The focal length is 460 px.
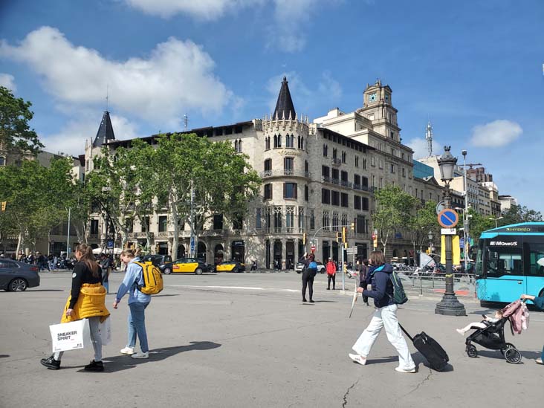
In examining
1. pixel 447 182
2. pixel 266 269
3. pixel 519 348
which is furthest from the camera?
pixel 266 269

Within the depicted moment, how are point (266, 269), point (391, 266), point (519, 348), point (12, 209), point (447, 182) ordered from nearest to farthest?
point (391, 266) < point (519, 348) < point (447, 182) < point (12, 209) < point (266, 269)

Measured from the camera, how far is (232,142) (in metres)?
60.5

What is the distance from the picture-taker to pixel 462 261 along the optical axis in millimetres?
41688

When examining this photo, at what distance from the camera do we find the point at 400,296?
6.63 m

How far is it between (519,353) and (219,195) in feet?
149

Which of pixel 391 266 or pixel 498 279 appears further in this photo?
pixel 498 279

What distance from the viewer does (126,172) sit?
5166cm

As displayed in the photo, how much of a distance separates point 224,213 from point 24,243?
22.7 meters

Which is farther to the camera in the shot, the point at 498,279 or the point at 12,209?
the point at 12,209

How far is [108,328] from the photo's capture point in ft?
21.0

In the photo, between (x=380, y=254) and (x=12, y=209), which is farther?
(x=12, y=209)

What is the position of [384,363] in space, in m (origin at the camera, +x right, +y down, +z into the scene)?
(1.74, 2.46, 7.10)

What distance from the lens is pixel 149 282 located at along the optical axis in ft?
22.9

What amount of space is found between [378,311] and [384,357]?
120cm

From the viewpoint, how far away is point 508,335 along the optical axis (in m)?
9.78

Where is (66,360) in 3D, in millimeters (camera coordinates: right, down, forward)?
(-3057, 2322, 6820)

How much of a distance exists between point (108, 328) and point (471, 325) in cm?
571

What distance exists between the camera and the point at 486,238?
17.4m

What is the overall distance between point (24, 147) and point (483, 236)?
3715 cm

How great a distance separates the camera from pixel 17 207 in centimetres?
4559

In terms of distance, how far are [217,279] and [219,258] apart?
26.8 meters

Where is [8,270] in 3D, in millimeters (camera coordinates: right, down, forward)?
(-10694, 2685, 18609)
